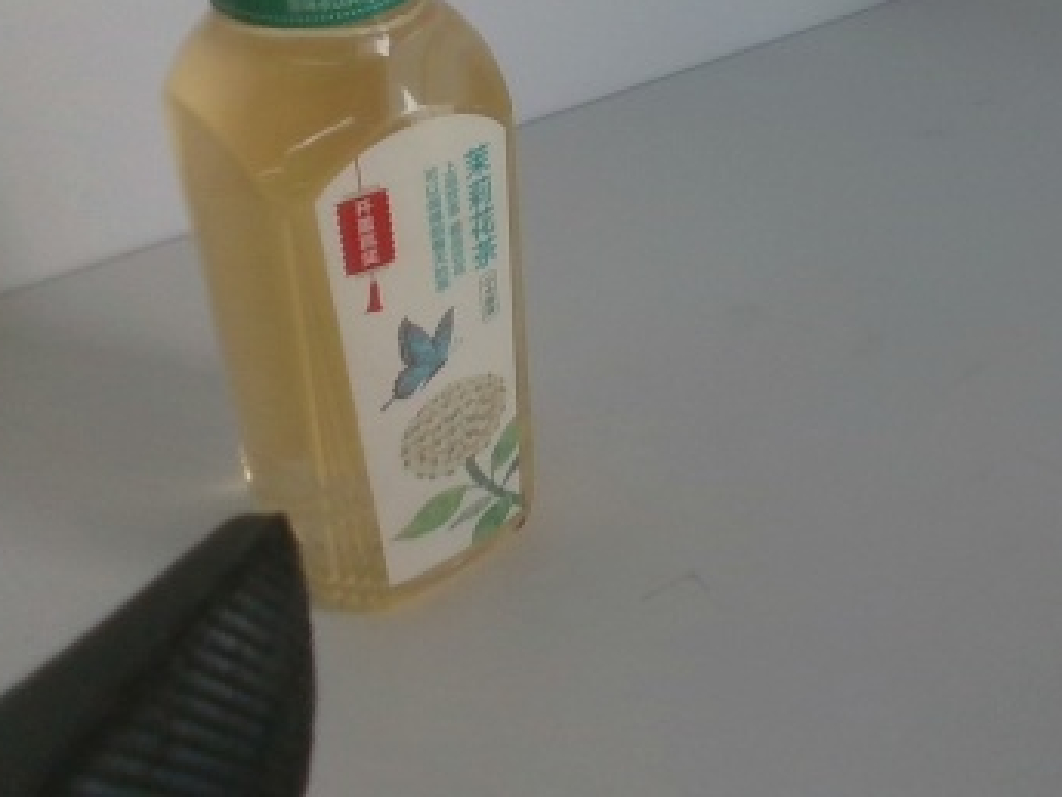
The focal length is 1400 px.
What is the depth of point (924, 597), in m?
0.349
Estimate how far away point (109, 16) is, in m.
0.419
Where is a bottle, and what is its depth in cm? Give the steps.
Position in the image: (341, 122)
Opposite edges: (180, 166), (509, 93)
Span in pixels = sqrt((509 - 180)^2 + (166 - 93)^2) = 337 px
Real span: about 6.7 cm
Distance from the camera = focal length * real span / span in pixels = 1400 * 6.7 / 337 = 27.8 cm
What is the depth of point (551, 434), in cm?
39.9
